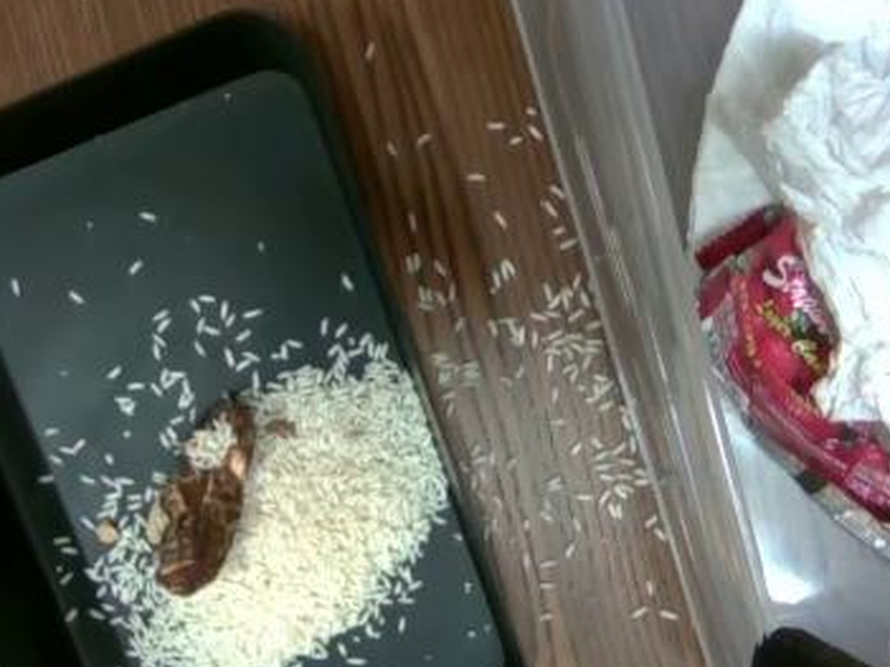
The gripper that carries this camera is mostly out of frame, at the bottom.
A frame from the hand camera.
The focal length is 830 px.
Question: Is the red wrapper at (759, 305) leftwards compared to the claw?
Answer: no

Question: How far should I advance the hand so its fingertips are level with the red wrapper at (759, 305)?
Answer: 7.0 inches

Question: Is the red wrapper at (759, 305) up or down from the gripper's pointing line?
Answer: down

